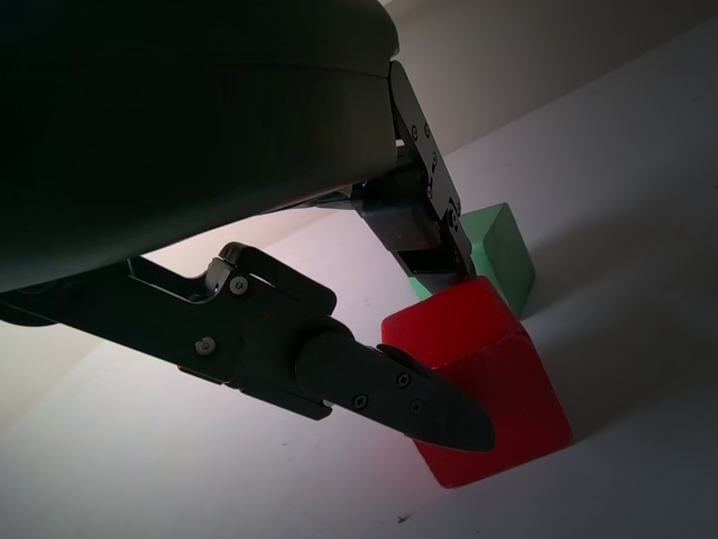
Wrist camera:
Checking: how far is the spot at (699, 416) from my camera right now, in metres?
around 0.131 m

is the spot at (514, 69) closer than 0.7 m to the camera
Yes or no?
yes

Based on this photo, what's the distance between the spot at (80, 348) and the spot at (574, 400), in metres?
around 0.725 m

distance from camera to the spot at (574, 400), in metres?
around 0.157 m

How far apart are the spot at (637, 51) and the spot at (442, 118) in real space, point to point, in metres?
around 0.225 m

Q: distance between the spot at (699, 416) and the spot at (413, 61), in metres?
around 0.510 m

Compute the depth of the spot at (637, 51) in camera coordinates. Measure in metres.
around 0.488 m

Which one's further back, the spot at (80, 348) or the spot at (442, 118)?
the spot at (80, 348)

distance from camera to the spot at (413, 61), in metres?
around 0.544 m

